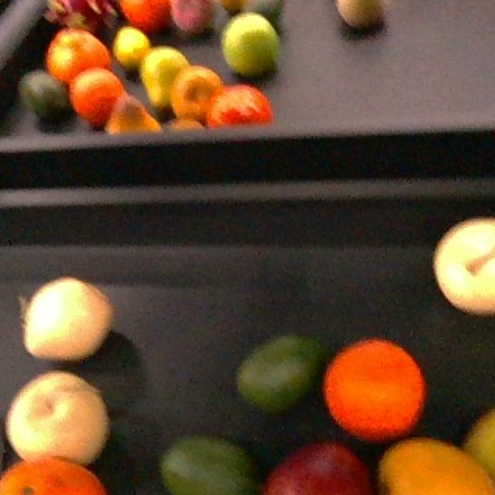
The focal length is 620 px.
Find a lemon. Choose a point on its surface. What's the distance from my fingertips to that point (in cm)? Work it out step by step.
Where the fingertips would meet: pixel (249, 444), depth ≈ 10.0 cm
Lemon: pixel (131, 42), depth ≈ 97.8 cm
Ahead = object depth - fingertip depth = 97.8 - 10.0 = 87.8 cm
Right of the fingertips ≈ -11.6 cm
Down from the fingertips ≈ -43.5 cm
Total distance = √(ahead² + right² + down²) = √(87.8² + (-11.6)² + (-43.5)²) = 98.7 cm
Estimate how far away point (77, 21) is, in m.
1.047
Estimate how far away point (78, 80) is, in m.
0.897
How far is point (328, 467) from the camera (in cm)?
42.8
